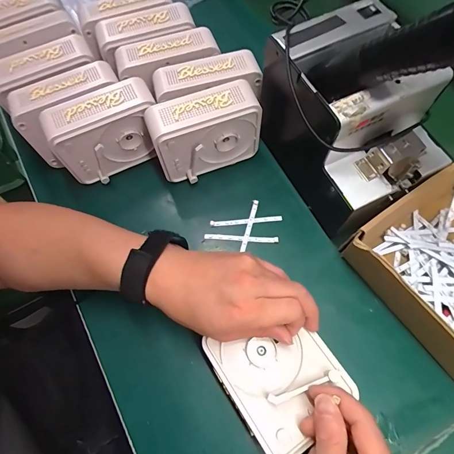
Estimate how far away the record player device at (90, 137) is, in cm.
39.0
